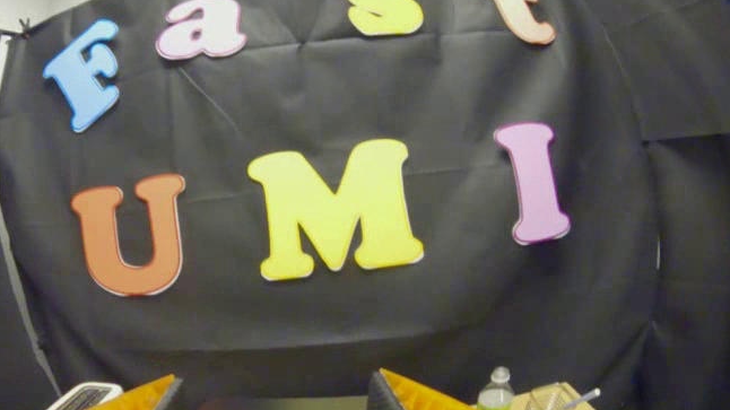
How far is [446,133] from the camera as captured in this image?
2.734 ft

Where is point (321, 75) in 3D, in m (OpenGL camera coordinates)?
(-0.089, 0.362, -0.828)

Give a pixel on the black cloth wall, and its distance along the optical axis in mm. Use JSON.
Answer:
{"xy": [327, 310], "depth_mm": 743}

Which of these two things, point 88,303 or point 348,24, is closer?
point 88,303

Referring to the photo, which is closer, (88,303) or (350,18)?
(88,303)

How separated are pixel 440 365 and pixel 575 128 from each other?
0.750 meters

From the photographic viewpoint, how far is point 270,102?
0.803 meters

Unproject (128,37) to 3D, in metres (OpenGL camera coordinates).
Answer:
(-0.640, 0.593, -0.787)

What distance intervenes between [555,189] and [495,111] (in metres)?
0.255

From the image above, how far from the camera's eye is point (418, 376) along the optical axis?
75.0 centimetres

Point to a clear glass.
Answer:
(547,409)

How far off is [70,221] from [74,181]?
125mm

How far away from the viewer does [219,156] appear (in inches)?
30.39

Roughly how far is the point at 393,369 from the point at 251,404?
0.368 metres

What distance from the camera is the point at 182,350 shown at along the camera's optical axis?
2.251 ft

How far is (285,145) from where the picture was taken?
0.794m

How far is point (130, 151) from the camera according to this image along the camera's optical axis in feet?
2.439

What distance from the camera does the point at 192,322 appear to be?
0.700m

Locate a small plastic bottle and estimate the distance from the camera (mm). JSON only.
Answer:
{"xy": [497, 392], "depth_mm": 485}
